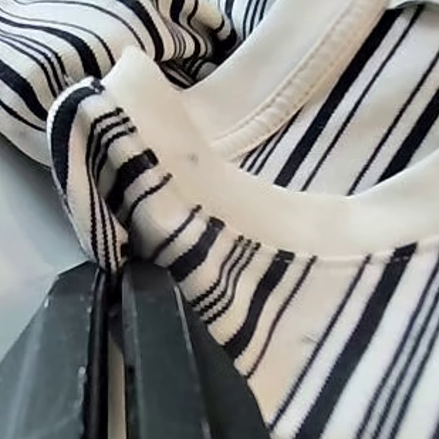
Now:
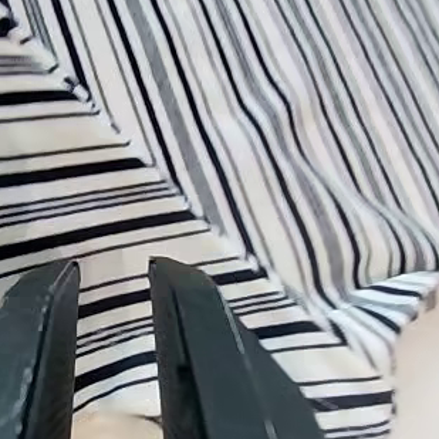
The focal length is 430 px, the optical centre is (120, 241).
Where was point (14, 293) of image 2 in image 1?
on the gripper
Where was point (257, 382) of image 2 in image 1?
on the gripper
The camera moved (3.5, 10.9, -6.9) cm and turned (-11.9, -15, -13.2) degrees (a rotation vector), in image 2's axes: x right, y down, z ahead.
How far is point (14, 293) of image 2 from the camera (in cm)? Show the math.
Match in image 1: it moves with the camera, so can't triangulate
Depth by eye ≈ 7.9 cm
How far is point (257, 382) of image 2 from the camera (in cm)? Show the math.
Match in image 1: it moves with the camera, so can't triangulate
Depth by eye ≈ 6.1 cm
